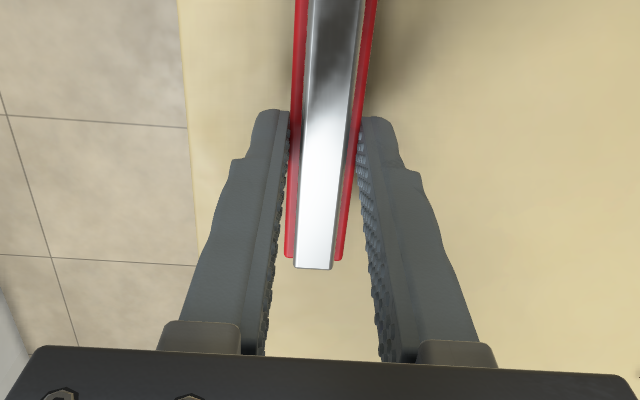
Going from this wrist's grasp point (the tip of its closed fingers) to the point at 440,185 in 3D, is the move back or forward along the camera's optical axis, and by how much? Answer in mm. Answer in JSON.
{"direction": "forward", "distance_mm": 42}

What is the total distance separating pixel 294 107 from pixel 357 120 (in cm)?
2.1

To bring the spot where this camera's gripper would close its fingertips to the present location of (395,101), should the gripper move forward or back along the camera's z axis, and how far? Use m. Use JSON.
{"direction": "forward", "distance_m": 0.020}

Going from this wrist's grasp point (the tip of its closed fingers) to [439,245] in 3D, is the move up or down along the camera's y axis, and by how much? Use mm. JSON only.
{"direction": "down", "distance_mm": 33}

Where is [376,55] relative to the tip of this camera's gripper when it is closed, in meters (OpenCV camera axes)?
(0.020, -0.031, 0.010)

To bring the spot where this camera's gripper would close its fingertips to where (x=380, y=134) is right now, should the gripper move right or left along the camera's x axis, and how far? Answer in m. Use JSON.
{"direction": "right", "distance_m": 0.018}

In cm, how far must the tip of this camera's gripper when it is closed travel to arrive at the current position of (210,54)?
5.4

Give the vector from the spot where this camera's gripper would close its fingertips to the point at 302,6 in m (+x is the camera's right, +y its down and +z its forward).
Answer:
(-0.006, -0.033, -0.032)

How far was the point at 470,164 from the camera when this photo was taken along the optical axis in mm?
203

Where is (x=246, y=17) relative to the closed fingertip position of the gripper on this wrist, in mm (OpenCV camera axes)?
(-28, -43, 2)

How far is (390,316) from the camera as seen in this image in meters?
0.091

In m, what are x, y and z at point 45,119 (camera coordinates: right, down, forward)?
(-0.620, -0.182, 1.052)

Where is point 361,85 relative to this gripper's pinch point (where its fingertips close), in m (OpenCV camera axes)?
(0.012, -0.013, -0.019)

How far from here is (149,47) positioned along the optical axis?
96.4 centimetres

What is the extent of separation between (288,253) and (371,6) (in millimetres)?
97

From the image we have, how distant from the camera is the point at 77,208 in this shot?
1186 mm

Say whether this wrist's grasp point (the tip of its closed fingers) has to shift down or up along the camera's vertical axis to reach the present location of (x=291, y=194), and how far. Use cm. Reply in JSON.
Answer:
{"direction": "down", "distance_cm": 2.1}

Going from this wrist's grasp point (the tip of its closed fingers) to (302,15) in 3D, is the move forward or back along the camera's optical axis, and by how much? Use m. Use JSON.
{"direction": "back", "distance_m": 0.030}

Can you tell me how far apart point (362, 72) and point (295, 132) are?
0.030 m

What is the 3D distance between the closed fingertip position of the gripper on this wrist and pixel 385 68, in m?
0.038
